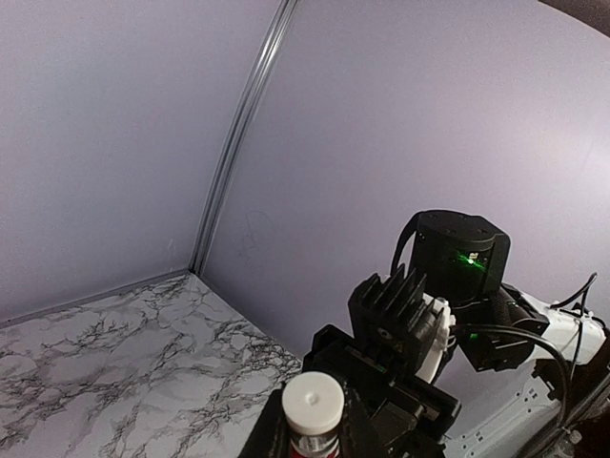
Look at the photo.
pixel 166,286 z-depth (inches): 29.7
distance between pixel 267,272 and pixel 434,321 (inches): 27.7
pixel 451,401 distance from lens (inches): 6.1
